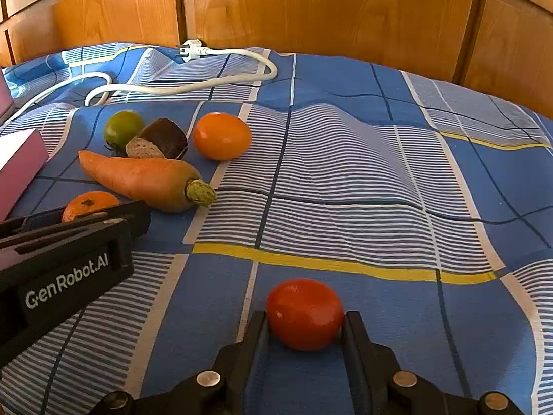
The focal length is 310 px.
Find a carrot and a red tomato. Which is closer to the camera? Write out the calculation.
Carrot: pixel (170, 186), depth ≈ 15.4 cm
Red tomato: pixel (305, 311), depth ≈ 11.2 cm
Comparison: 11.2 < 15.4
Answer: red tomato
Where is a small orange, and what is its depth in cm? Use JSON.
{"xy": [221, 136], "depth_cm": 19.0}
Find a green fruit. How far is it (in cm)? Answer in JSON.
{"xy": [125, 125], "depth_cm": 19.3}
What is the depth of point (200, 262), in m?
0.147
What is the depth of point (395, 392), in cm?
7.3
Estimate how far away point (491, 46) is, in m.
0.318
